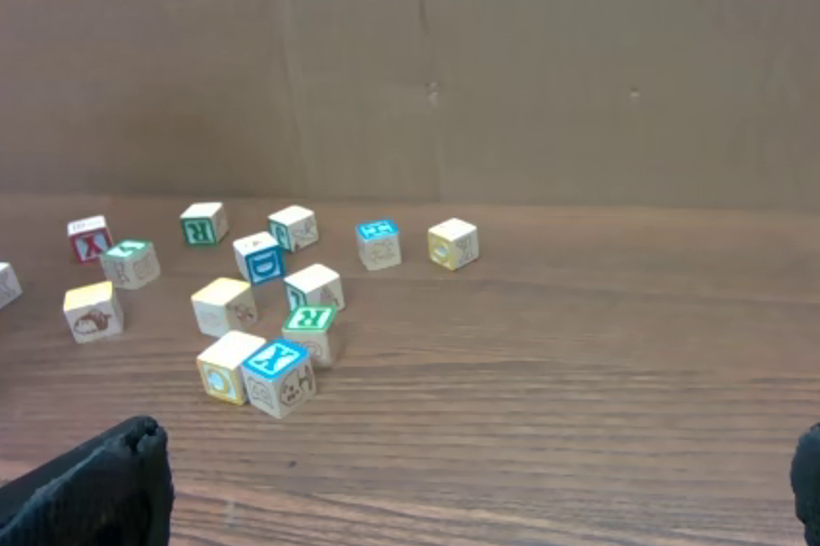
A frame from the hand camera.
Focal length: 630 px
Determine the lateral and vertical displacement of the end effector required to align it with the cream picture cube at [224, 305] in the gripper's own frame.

left 190 mm, down 160 mm

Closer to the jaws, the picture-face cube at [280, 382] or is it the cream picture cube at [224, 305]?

picture-face cube

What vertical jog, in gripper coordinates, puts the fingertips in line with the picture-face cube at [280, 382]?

down 162 mm

